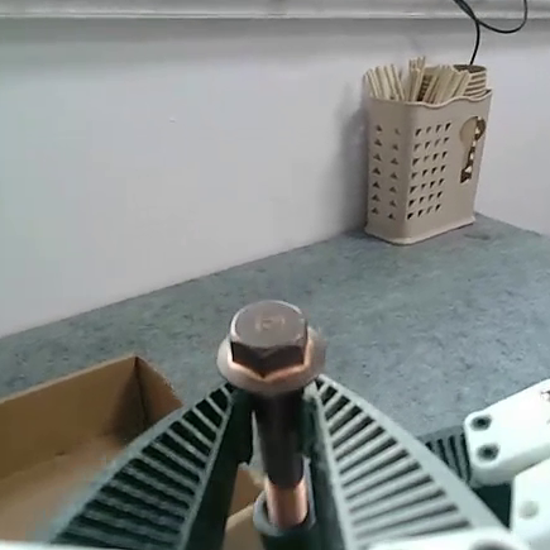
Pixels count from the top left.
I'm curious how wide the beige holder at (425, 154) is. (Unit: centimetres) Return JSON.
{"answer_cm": 13.2}
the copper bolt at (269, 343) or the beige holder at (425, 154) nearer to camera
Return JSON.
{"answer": "copper bolt"}
